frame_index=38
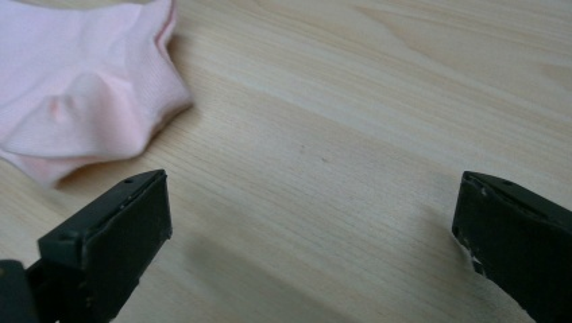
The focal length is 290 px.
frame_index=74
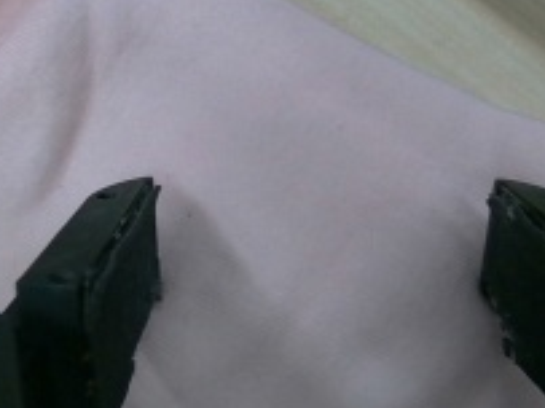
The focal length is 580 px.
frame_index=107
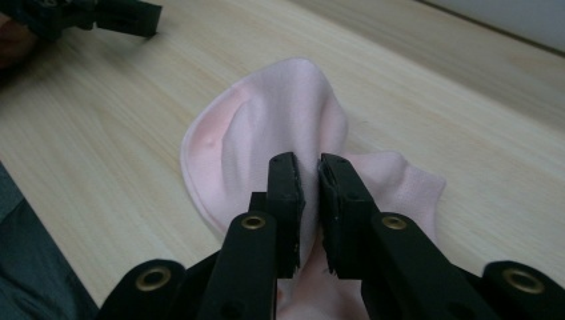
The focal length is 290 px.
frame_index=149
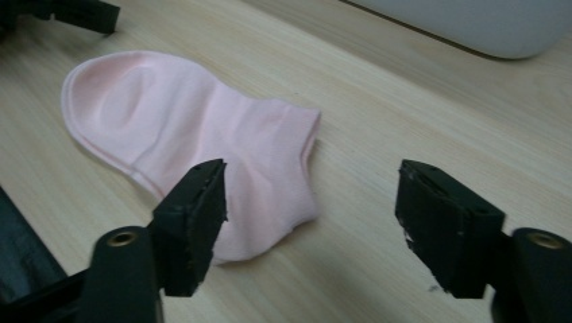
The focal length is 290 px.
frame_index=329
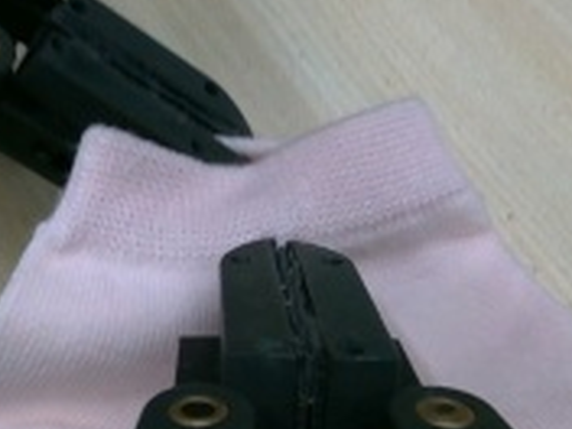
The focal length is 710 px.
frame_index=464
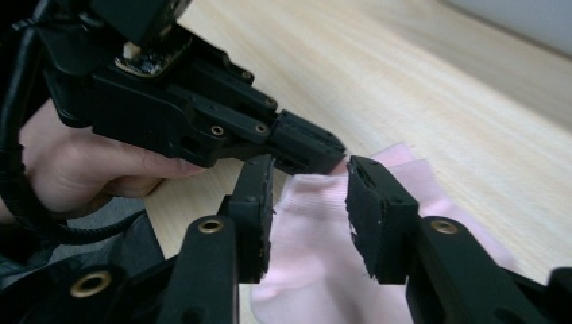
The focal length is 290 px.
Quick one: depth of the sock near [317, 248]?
6.0 inches

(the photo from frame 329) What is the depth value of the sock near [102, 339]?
3.5 inches

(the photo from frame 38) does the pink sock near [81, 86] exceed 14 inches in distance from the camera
no

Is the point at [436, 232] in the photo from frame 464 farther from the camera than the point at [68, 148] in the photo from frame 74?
no

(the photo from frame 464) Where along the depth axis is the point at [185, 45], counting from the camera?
5.8 inches

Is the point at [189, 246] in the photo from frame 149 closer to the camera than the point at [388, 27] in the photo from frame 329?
yes

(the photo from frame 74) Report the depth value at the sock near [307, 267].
4.5 inches

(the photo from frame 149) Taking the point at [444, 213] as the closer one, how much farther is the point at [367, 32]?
5.6 inches

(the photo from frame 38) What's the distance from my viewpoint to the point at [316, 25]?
6.1 inches

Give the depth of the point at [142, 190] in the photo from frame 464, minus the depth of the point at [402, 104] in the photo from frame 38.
2.2 inches

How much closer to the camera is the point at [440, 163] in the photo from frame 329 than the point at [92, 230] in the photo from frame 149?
2.5 inches

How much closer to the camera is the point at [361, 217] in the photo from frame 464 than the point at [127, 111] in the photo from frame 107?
4.3 inches

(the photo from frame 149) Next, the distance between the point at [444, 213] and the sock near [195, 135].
6.0 inches

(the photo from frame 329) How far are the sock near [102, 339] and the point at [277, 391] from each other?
1.1 inches

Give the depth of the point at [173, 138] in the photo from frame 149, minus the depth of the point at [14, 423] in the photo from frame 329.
3.7 inches

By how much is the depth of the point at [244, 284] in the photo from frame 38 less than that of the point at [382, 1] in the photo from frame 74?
0.9 inches

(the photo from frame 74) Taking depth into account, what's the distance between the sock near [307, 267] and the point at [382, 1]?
2.4 inches

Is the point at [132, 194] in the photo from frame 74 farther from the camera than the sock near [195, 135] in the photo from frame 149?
no

